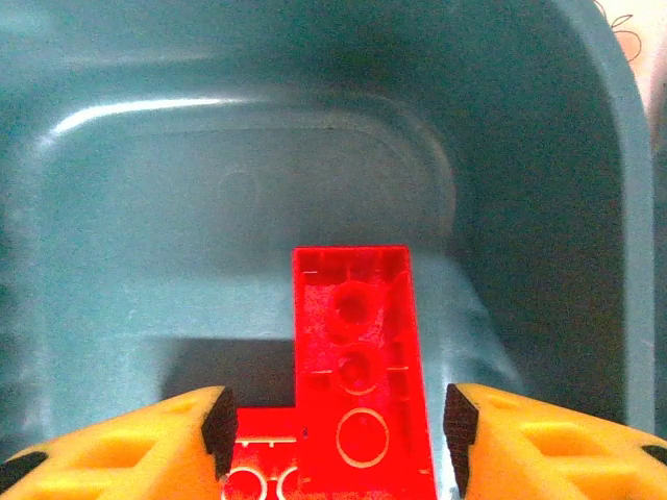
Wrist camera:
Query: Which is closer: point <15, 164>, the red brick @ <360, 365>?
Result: red brick @ <360, 365>
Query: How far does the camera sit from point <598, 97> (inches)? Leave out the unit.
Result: 2.9
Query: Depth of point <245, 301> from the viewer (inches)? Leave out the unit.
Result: 5.1
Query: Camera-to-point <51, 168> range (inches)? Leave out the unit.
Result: 4.9
